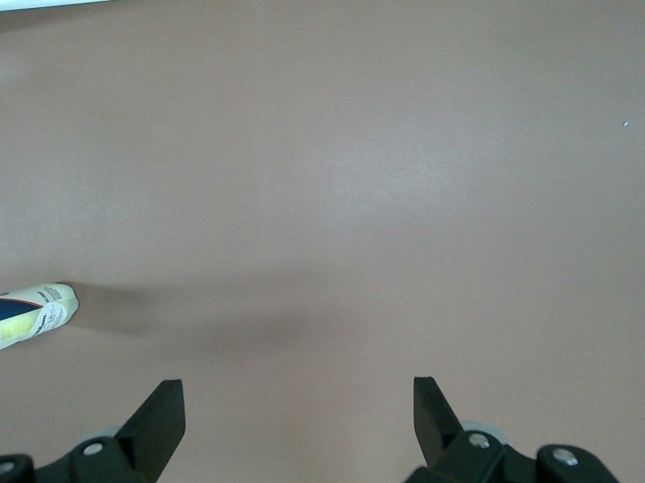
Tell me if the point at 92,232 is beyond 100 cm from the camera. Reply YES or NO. NO
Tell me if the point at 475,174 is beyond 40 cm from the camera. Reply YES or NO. YES
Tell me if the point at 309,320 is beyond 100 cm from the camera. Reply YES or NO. NO
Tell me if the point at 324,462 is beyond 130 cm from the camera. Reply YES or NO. NO
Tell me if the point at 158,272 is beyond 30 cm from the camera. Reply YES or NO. YES
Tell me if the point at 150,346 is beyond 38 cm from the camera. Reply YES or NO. YES
